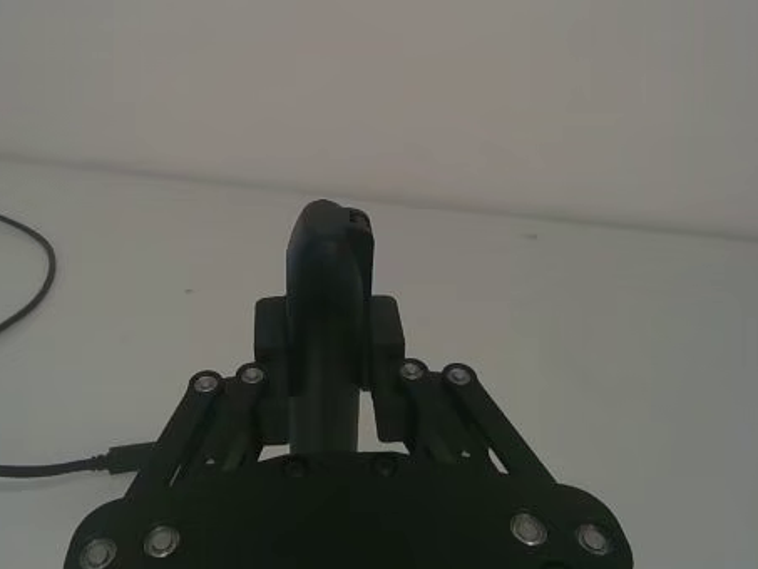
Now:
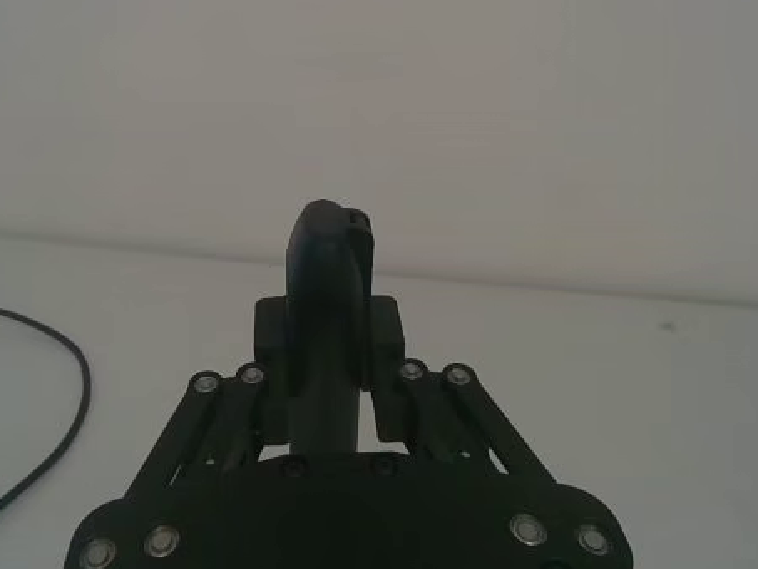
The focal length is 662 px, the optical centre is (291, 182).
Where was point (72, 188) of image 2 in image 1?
[42, 113]
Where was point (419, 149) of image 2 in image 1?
[341, 94]
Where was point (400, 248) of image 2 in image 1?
[323, 179]
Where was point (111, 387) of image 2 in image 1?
[70, 269]
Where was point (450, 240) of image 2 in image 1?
[365, 173]
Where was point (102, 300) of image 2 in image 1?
[65, 206]
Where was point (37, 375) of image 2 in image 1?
[8, 258]
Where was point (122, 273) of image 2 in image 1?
[83, 187]
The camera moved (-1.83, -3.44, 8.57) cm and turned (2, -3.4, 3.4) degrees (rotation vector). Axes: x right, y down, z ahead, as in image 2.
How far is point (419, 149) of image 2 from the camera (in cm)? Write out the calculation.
In image 1: (341, 94)
Lens distortion: small
Without the rotation = (341, 94) rotated by (-2, 3.4, -3.4) degrees = (376, 113)
Parallax in x = 376 − 419 = -43 px
Pixels from centre = 376 − 291 = 85 px
Depth = (focal length × move right − pixels from centre × move ahead) / parallax = (662 × (-1.83) − 85 × 8.57) / (-43) = (-1211.46 − 728.45) / (-43) = -1939.91 / (-43) = 45.1 cm
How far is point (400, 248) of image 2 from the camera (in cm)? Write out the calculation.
In image 1: (323, 179)
Lens distortion: small
Without the rotation = (323, 179) rotated by (-2, 3.4, -3.4) degrees = (363, 199)
Parallax in y = 199 − 248 = -49 px
Pixels from centre = 199 − 182 = 17 px
Depth = (focal length × move down − pixels from centre × move ahead) / parallax = (662 × (-3.44) − 17 × 8.57) / (-49) = (-2277.28 − 145.69) / (-49) = -2422.97 / (-49) = 49.4 cm
